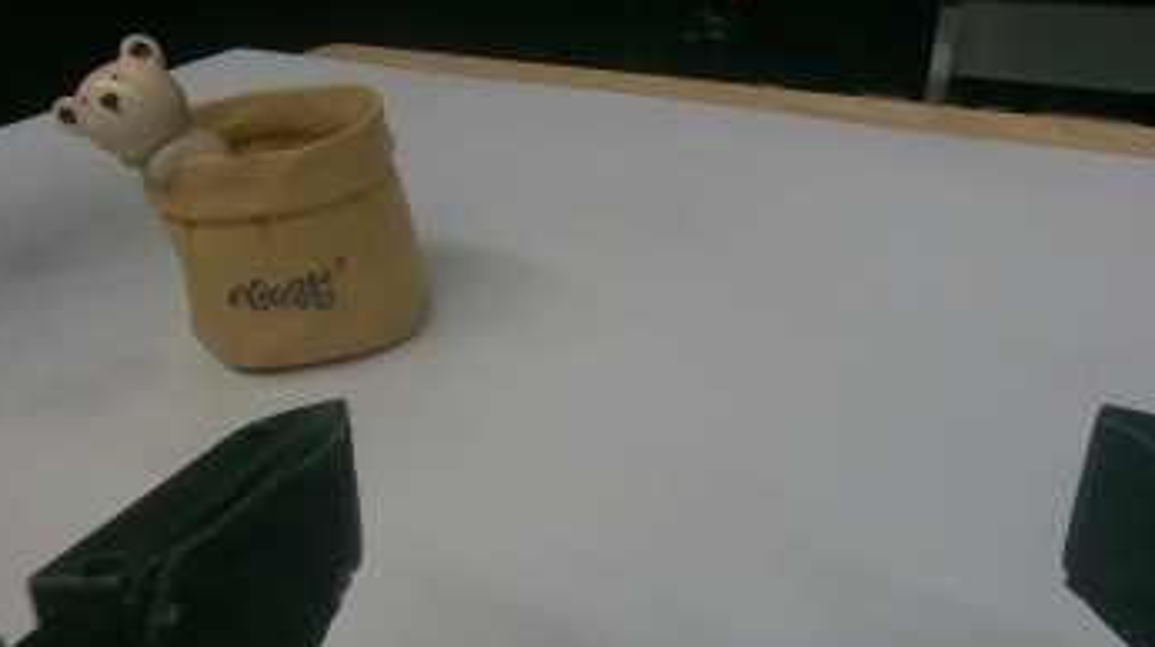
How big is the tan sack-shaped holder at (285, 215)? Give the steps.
True size ≈ 9.8 cm
Edge pixels: (253, 95), (317, 361)
Size in the image = √((317 − 253)² + (361 − 95)²) = 274 px
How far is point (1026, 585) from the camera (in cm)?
17.1
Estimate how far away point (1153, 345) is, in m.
0.23
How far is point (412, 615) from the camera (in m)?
0.18
